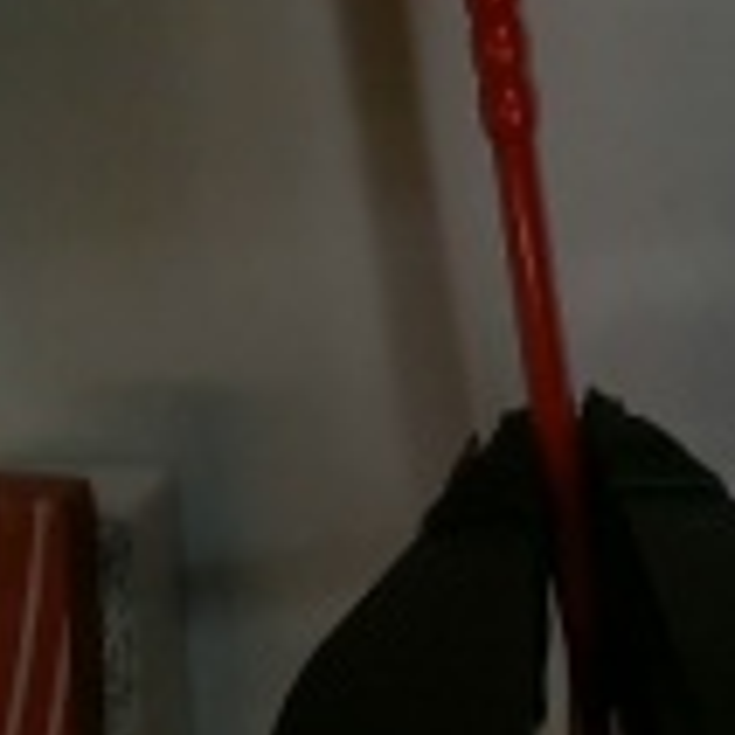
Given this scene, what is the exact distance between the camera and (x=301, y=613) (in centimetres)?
18.3

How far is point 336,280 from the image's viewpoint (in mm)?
175

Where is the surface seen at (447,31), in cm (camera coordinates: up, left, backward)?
(3.9, -1.3, -16.7)

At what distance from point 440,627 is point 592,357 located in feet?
0.271

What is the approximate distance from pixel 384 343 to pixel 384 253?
0.035ft

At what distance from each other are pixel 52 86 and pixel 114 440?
43mm

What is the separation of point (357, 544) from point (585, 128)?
62mm

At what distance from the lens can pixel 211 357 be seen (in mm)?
180

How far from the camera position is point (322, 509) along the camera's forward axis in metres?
0.180

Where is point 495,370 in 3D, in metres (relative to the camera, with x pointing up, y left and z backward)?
(0.000, -0.021, -0.173)

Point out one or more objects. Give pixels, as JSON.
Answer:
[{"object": "knife", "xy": [488, 3]}]

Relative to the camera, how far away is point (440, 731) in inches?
3.18

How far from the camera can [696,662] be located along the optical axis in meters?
0.086

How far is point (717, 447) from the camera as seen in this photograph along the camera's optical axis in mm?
170

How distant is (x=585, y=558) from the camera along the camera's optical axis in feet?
0.390
